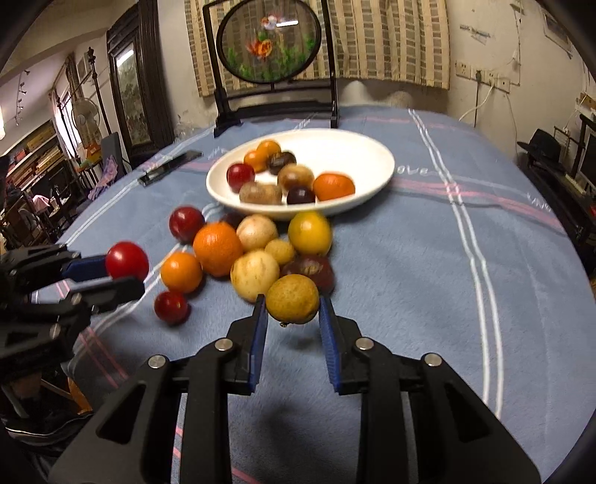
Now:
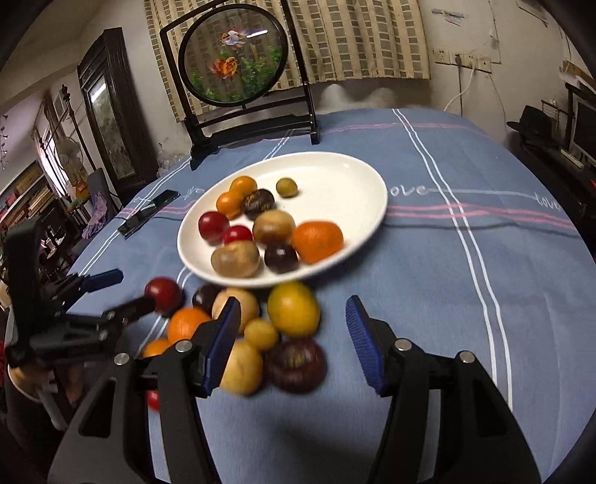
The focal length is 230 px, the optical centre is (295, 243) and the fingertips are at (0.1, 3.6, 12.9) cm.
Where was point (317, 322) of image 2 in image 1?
[329, 245]
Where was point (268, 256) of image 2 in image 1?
[290, 197]
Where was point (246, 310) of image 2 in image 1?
[269, 232]
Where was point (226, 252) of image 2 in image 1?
[255, 185]
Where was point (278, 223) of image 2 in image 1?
[301, 172]
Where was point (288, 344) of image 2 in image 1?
[304, 258]
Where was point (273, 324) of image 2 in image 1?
[291, 242]
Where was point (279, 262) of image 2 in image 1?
[299, 201]
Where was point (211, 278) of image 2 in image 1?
[237, 205]
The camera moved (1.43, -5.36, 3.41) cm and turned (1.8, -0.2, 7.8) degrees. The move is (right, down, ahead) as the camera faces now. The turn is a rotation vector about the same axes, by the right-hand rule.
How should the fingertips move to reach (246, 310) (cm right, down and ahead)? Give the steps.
Same point in image 1: (269, 232)
Lens distortion: small
Corrected for the turn = (269, 232) rotated by (-1.8, 0.2, -7.8) degrees = (269, 243)
Shift in y = 243 - 310 = -67 px
Pixels from centre = 243 - 243 = 0 px
Depth = (focal length × move down - pixels from centre × move ahead) / shift = (230 × (-5.36) - 0 × 3.41) / (-67) = (-1232.8 - 0) / (-67) = -1232.8 / (-67) = 18.4 cm
Right of the camera ≈ -4.1 cm
Down from the camera ≈ 5.6 cm
Offset = (right, down, depth) - fingertips = (-4.1, 5.6, 18.4) - (0.1, 3.6, 12.9) = (-4.2, 2.0, 5.5) cm
Between the fingers? no
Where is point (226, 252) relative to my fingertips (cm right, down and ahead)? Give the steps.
Same point in image 1: (255, 185)
Lens distortion: small
Corrected for the turn = (255, 185) rotated by (-1.8, 0.2, -7.8) degrees = (249, 198)
Shift in y = 198 - 252 = -54 px
Pixels from centre = 198 - 243 = -45 px
Depth = (focal length × move down - pixels from centre × move ahead) / shift = (230 × (-5.36) - (-45) × 3.41) / (-54) = (-1232.8 - (-153.45)) / (-54) = -1079.35 / (-54) = 20.0 cm
Right of the camera ≈ -6.2 cm
Down from the camera ≈ 0.8 cm
Offset = (right, down, depth) - fingertips = (-6.2, 0.8, 20.0) - (0.1, 3.6, 12.9) = (-6.3, -2.8, 7.1) cm
Between the fingers? no
